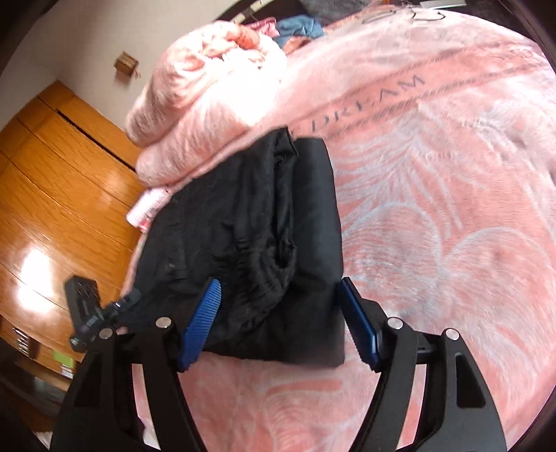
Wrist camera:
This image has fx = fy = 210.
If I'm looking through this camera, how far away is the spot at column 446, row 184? 135 mm
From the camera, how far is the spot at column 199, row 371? 212 mm
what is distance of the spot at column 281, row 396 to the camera 139 mm
